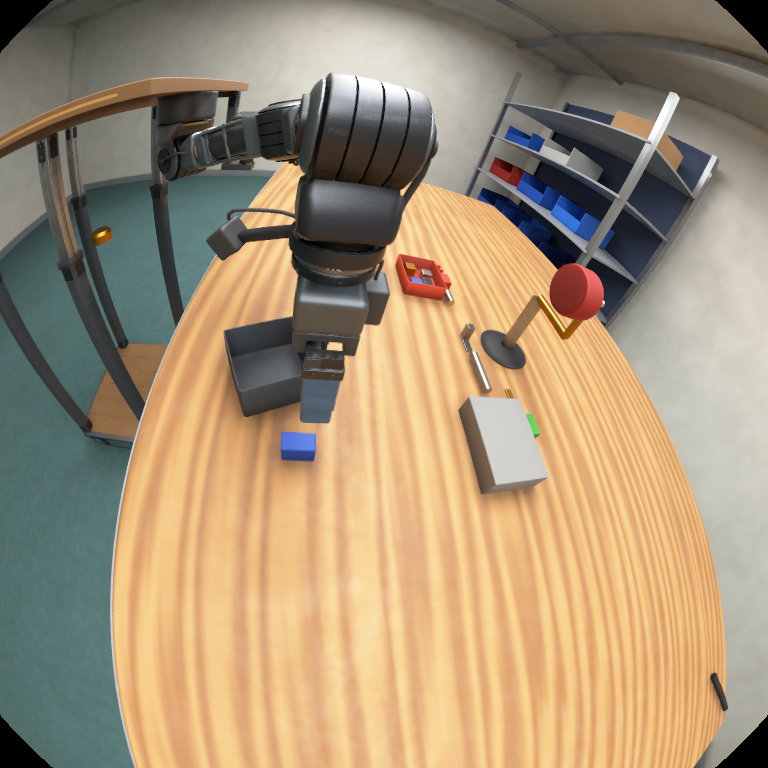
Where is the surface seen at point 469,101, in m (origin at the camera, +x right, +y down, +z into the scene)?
(1.261, -4.165, 3.011)

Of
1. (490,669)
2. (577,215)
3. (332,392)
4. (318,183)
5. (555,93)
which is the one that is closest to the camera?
(318,183)

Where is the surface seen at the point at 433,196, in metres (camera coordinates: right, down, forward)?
(0.311, -1.177, 1.654)

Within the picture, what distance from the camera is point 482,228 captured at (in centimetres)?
147.4

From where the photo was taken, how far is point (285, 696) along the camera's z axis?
0.747 ft

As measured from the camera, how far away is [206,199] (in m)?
2.774

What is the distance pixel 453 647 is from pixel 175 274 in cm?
144.1

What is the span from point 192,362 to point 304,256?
17.80 inches

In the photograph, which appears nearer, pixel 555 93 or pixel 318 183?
pixel 318 183

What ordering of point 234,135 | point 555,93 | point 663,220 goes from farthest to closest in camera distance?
1. point 555,93
2. point 663,220
3. point 234,135

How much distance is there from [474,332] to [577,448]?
1.331ft

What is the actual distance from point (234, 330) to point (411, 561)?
18.67 inches

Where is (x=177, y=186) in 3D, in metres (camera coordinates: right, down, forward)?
(-2.893, -2.767, 2.956)

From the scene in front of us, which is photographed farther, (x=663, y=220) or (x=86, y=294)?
(x=663, y=220)

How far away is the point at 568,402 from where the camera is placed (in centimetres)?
72.6

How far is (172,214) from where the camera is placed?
2416 mm

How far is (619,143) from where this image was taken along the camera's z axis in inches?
60.89

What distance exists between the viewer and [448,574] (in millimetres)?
394

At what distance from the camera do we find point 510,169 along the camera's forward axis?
3449mm

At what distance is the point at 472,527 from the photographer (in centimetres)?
45.2

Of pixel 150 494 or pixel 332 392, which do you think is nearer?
pixel 332 392

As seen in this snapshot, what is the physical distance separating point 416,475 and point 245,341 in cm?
38.6

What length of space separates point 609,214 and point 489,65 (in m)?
3.448
